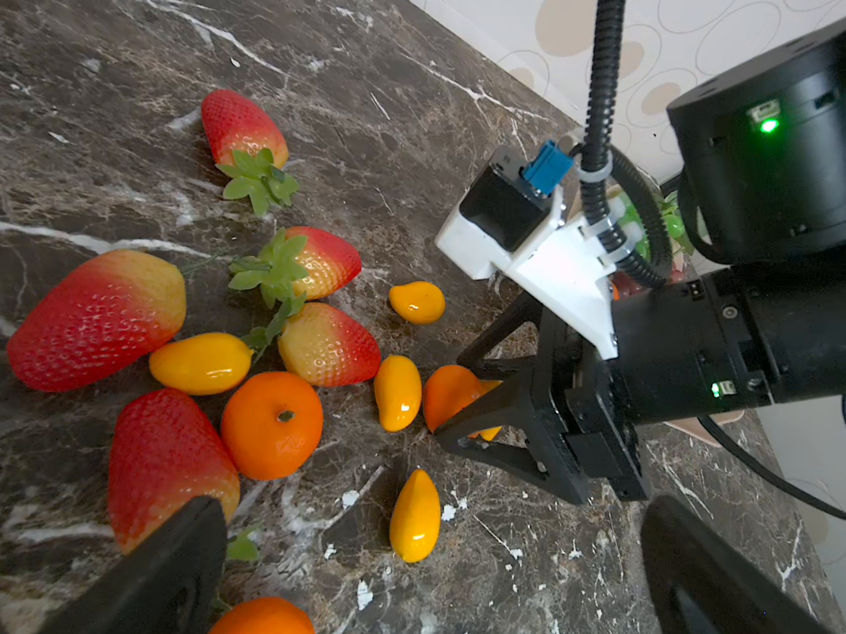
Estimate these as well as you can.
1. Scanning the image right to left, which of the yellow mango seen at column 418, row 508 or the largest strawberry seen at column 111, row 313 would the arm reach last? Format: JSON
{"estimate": "the largest strawberry"}
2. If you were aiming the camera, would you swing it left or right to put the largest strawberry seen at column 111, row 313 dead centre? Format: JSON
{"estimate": "left"}
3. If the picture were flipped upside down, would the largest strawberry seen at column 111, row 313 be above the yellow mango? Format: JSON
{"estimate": "no"}
